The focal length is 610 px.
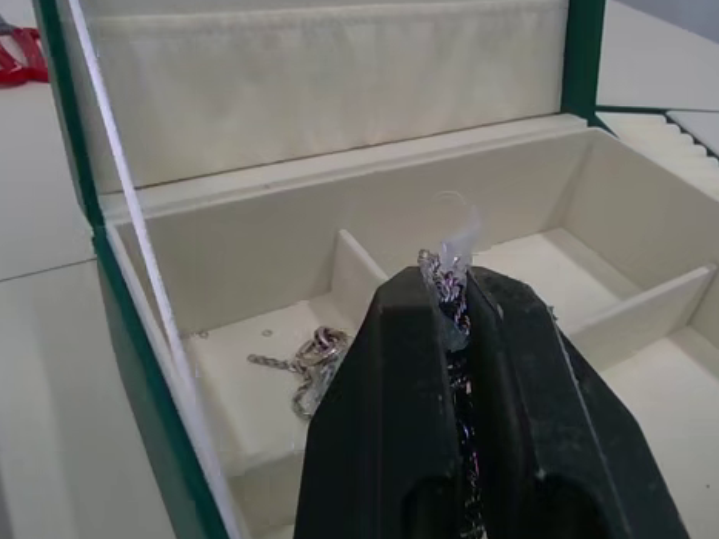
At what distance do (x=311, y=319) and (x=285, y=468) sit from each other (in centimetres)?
8.7

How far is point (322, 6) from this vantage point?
0.22 m

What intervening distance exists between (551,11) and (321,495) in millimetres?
272

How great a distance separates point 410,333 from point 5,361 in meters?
0.20

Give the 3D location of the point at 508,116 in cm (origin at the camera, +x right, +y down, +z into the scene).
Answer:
(7.1, -7.3, 28.2)

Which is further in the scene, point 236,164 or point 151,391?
point 236,164

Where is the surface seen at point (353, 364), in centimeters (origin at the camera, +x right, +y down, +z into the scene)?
(-0.1, 1.1, 7.4)

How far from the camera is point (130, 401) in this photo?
21.0 cm

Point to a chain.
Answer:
[448, 281]

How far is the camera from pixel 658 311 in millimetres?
233

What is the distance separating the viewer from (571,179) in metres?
0.29

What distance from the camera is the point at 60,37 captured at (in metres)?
0.17

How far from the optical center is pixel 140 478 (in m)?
0.19

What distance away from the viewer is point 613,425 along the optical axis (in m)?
0.06

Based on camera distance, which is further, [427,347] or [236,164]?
[236,164]

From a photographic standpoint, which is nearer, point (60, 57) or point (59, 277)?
point (60, 57)

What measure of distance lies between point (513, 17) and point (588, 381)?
9.25 inches

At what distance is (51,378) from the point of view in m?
0.22
